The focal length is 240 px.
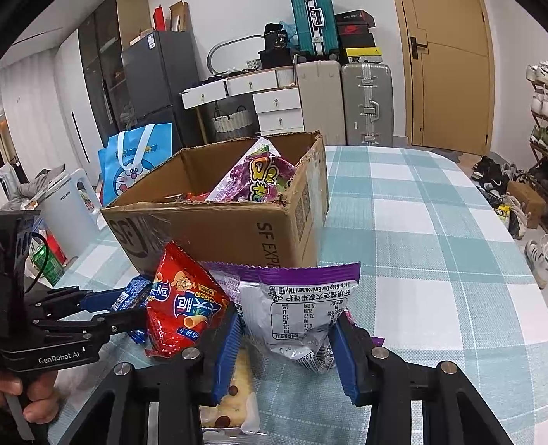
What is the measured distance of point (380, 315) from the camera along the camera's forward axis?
16.4cm

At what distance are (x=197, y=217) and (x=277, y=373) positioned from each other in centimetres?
11.9

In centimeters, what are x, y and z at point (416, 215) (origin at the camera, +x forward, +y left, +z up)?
(26.6, -18.0, 1.3)

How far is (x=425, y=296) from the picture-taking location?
16.7cm

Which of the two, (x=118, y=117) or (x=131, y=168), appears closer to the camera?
(x=131, y=168)

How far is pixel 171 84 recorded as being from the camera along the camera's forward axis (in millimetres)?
2080

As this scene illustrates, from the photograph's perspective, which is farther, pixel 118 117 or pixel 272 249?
pixel 118 117

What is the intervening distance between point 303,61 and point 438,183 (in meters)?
1.880

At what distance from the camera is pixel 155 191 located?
0.263 metres

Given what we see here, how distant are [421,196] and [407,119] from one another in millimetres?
2539

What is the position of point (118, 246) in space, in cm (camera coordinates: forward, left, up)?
(33.0, 25.6, -3.2)

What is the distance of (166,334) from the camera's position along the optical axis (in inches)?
4.97

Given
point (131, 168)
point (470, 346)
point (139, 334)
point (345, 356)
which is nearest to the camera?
point (345, 356)

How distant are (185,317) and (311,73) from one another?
2.012 meters

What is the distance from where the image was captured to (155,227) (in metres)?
0.169

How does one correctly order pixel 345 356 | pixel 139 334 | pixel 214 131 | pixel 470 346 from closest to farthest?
1. pixel 345 356
2. pixel 470 346
3. pixel 139 334
4. pixel 214 131

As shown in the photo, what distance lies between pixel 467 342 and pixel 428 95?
110.39 inches

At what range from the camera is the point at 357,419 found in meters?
0.101

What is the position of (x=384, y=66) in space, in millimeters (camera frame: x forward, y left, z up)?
(1435, -840, 1275)

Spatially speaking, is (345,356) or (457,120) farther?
(457,120)

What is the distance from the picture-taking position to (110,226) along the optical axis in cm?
20.2

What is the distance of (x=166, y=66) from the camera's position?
77.81 inches

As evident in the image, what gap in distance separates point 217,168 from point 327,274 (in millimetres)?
254
